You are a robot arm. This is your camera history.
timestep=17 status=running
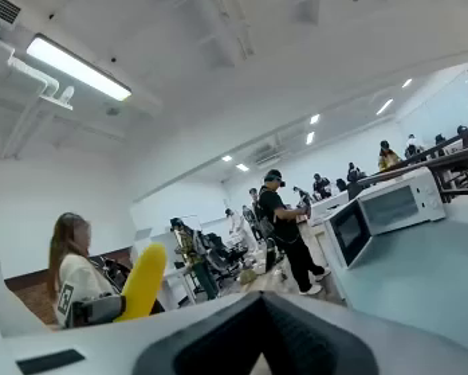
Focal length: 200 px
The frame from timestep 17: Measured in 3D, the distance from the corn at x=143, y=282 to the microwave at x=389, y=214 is one hundred fifteen centimetres.
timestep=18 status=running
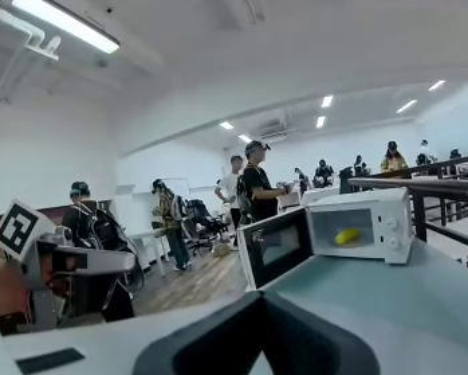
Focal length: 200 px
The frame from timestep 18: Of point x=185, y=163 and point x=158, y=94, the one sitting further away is point x=185, y=163.
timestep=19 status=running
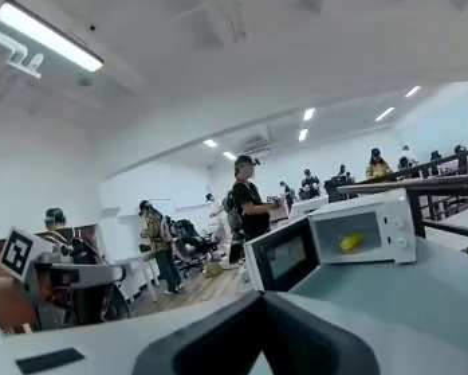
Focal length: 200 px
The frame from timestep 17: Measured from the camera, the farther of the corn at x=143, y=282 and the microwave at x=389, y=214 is the microwave.
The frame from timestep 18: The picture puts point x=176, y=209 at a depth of three hundred fifteen centimetres.
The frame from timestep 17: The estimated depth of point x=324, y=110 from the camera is two hundred forty-nine centimetres.
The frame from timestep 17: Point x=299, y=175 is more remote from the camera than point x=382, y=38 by three hundred eighteen centimetres.
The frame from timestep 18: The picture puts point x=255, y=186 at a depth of one hundred ninety-eight centimetres.
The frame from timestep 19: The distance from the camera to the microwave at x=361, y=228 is seventy-seven centimetres.
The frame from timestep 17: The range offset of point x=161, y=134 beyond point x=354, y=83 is seventy-eight centimetres.
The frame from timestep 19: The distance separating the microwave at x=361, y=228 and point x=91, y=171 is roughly three hundred sixty-one centimetres.
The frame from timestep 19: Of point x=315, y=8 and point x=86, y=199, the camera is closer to point x=315, y=8.
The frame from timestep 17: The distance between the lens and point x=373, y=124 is four hundred eighty-two centimetres.
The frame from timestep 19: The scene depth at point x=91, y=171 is two hundred ninety-eight centimetres.
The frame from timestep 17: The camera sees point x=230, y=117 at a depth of two hundred eighty centimetres.
